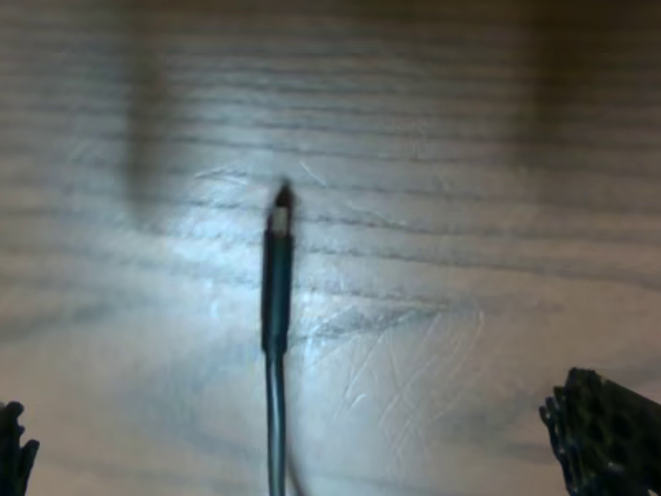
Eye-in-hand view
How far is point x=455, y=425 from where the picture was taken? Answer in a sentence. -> It's roughly 16.9 centimeters from the lens.
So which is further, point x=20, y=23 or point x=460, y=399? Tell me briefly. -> Probably point x=460, y=399.
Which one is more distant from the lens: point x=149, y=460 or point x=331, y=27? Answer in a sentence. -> The farther one is point x=149, y=460.
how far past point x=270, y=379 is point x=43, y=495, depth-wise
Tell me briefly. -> Something like 2.3 centimeters.
